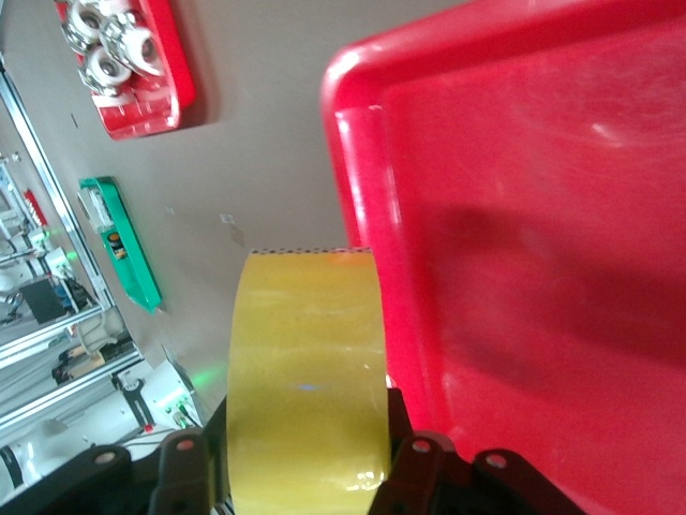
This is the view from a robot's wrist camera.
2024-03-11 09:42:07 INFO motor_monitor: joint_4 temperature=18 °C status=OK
Q1. Is the camera more than 7.5 inches away from the tape at pixel <307, 365>? Format: JSON
A1. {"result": false}

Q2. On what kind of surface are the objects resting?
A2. A plain grey surface

Q3. Work out whether the surface at <296, 493> or the tray at pixel <515, 215> is the more distant one. Format: JSON
A3. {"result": "tray at pixel <515, 215>"}

Q4. Distance from the surface at <245, 88> to the tape at pixel <307, 365> in inches? Round it. Format: JSON
A4. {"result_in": 12}

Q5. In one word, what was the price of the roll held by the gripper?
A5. Unknown

Q6. What's the straight distance from the surface at <296, 493> over to the surface at <594, 221> in inches? Round it. Format: JSON
A6. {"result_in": 7}

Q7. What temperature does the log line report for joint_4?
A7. The log line reports a temperature of 18 °C for joint_4.

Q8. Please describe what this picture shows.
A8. A gripper holds a roll of yellowish tape above a grey surface with red and green plastic containers, while robotic equipment and metal framing are visible at the left.

